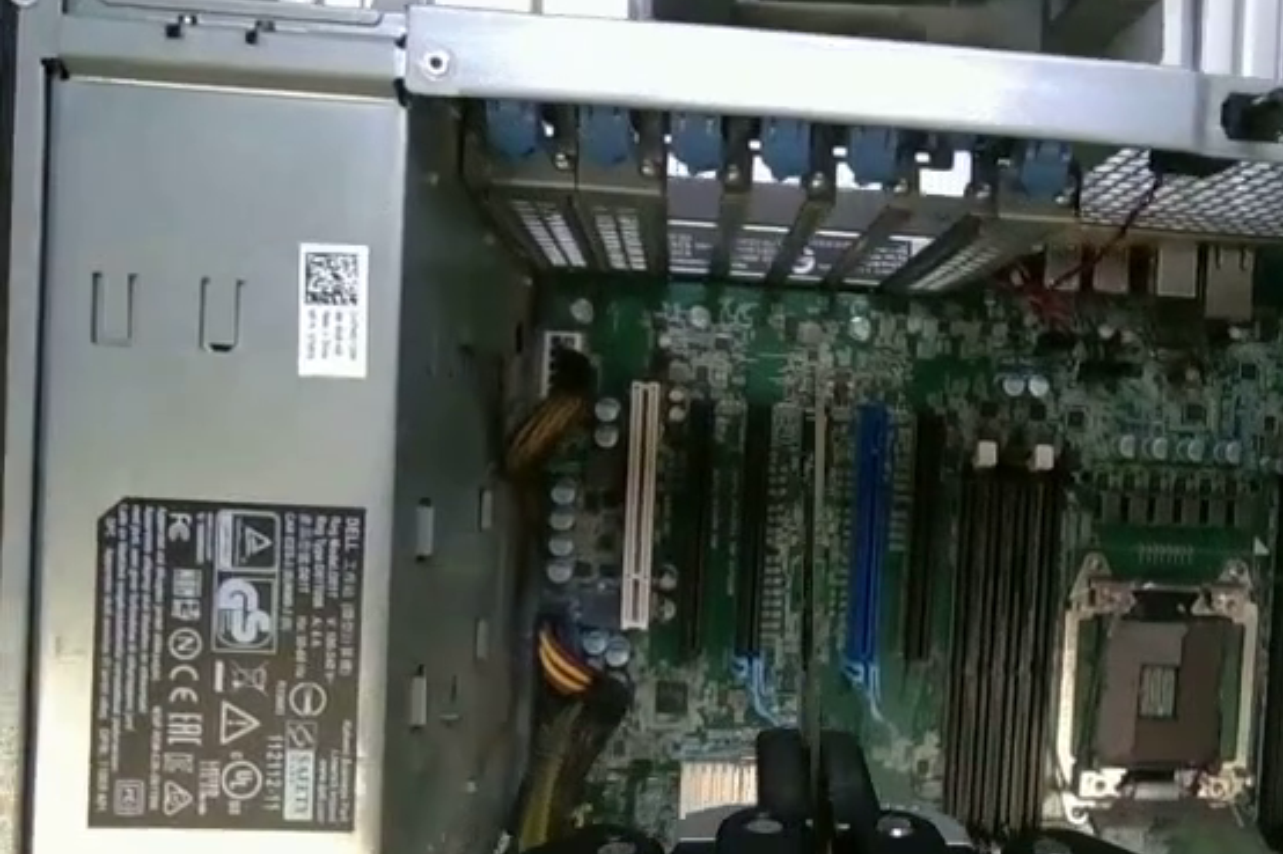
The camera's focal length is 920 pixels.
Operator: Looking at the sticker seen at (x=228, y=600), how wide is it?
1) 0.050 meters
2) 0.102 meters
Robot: 1) 0.050 meters
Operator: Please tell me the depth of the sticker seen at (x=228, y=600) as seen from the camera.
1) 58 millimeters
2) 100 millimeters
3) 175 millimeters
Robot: 3) 175 millimeters
